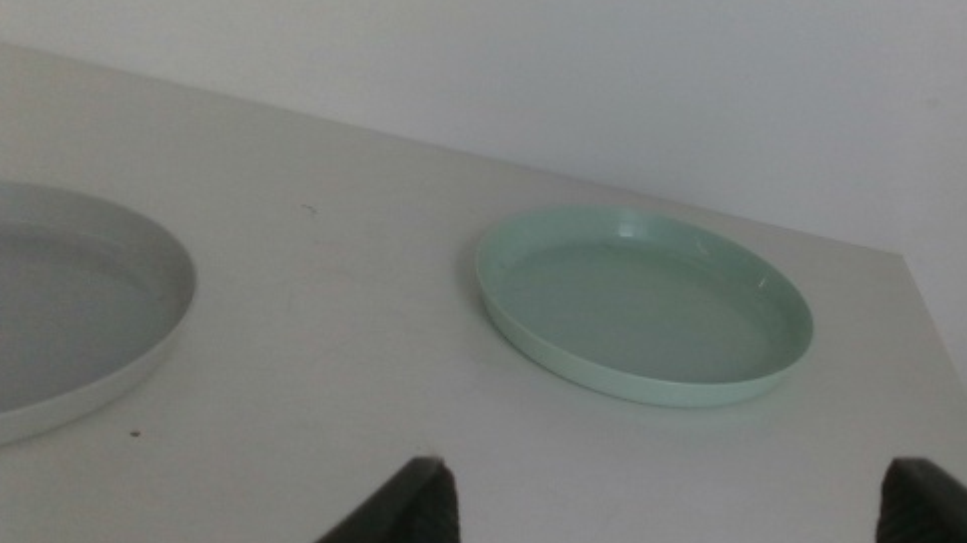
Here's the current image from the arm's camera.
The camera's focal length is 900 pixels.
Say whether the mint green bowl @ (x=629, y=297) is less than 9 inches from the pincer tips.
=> no
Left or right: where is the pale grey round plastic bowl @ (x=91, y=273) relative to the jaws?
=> left
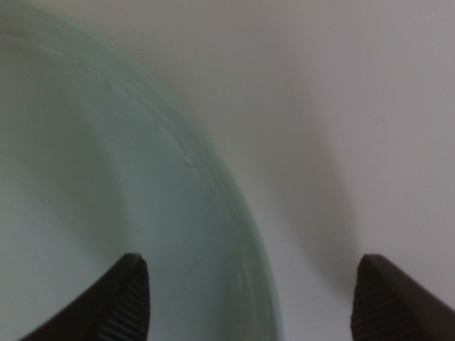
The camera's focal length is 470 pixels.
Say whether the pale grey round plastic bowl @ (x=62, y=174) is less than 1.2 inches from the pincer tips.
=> no
